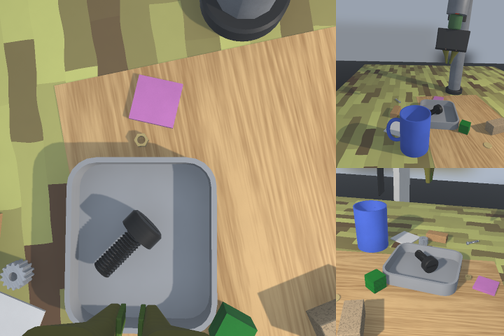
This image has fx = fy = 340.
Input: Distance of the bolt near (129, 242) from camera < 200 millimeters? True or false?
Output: false
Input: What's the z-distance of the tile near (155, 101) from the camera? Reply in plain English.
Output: Looks like 345 millimeters.
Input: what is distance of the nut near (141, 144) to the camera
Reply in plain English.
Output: It's about 342 millimeters away.
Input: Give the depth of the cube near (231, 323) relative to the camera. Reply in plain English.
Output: 305 millimeters from the camera.
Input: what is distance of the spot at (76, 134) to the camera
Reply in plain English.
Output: Roughly 352 millimeters from the viewpoint.
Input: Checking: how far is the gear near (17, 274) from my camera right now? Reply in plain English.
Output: Roughly 329 millimeters.
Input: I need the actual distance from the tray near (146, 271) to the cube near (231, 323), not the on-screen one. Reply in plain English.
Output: Around 94 millimeters, point to point.
